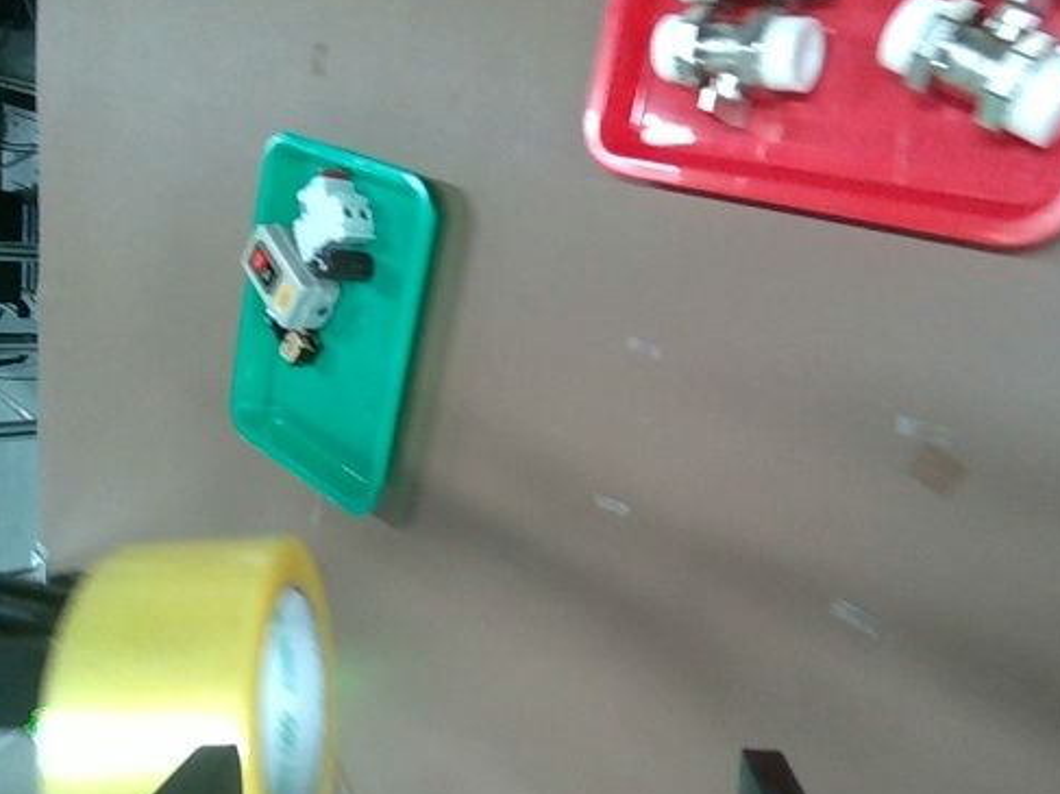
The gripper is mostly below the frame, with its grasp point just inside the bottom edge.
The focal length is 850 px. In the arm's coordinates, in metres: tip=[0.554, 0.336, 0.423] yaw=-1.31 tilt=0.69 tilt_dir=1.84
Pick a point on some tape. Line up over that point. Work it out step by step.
Tape: at (190, 644)
Spot straight below the gripper: (998, 486)
Error right in the picture ≈ -0.083 m
Error up in the picture ≈ 0.013 m (as if seen from straight overhead; perspective puts the point's pixel below the landing spot)
Picture right, in the arm's axes = (cos(yaw), sin(yaw)) = (cos(-1.31), sin(-1.31)) = (0.258, -0.966)
Picture up, in the arm's axes = (-sin(yaw), cos(yaw)) = (0.966, 0.258)
Move = error right · picture right + error up · picture up = -0.083 · (0.258, -0.966) + 0.013 · (0.966, 0.258) = (-0.009, 0.084) m
Goal = tip + move = (0.554, 0.336) + (-0.009, 0.084) = (0.545, 0.420) m
Length of the move = √((-0.009)² + 0.084²) = 0.084 m
Lined up before moving (within 0.02 m)? 0.084 ≥ 0.02, so no
